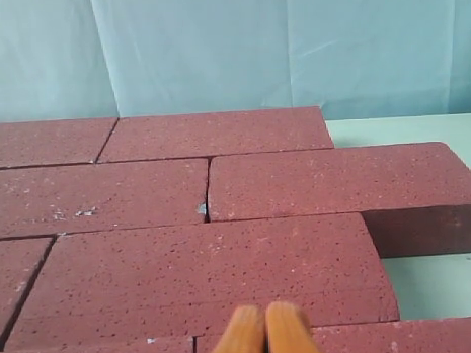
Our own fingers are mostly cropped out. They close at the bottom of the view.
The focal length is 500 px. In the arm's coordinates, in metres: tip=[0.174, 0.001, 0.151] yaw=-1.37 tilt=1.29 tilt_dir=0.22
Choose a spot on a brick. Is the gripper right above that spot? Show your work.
Brick: at (423, 202)
Spot straight below the gripper: below the picture
Error right in the picture ≈ 0.118 m
Error up in the picture ≈ 0.253 m
Picture right, in the arm's axes = (cos(yaw), sin(yaw)) = (cos(-1.37), sin(-1.37)) = (0.199, -0.980)
Picture up, in the arm's axes = (-sin(yaw), cos(yaw)) = (0.980, 0.199)
Move = error right × picture right + error up × picture up = 0.118 × (0.199, -0.980) + 0.253 × (0.980, 0.199) = (0.271, -0.065) m
New position = tip + move = (0.174, 0.001) + (0.271, -0.065) = (0.445, -0.064) m
Length of the move = √(0.271² + (-0.065)²) = 0.279 m
Lined up (within 0.02 m)? 0.279 ≥ 0.02, so no
